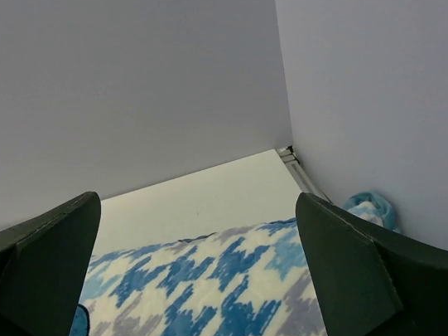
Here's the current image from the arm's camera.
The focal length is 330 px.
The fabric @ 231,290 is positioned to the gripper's right.
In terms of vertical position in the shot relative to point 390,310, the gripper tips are further up.
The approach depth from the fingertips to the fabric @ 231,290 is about 55 mm.
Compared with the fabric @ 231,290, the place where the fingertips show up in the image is higher.
